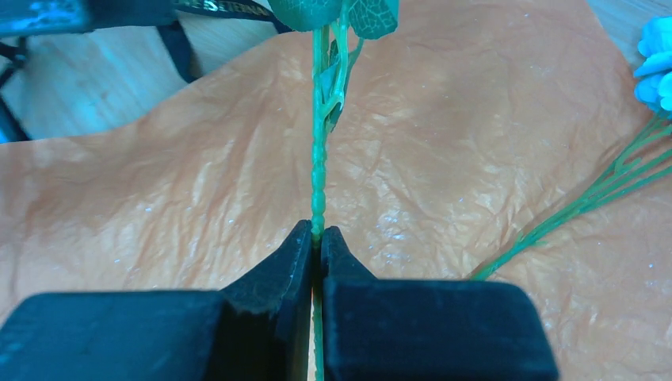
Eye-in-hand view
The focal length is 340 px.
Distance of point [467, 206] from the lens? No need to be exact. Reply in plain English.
Approximately 25 centimeters.
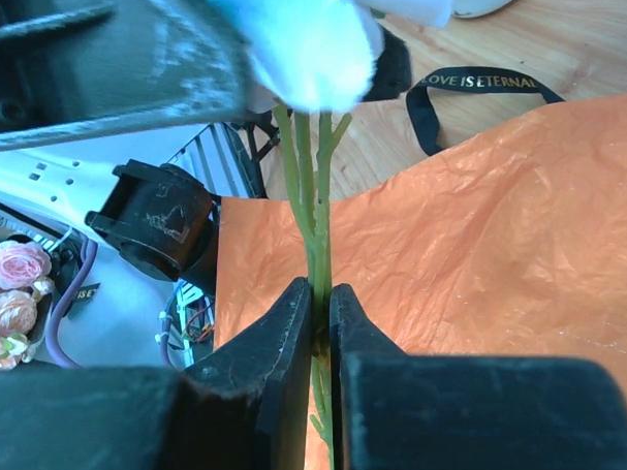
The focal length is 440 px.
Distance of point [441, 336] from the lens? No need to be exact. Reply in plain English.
Approximately 30 centimeters.
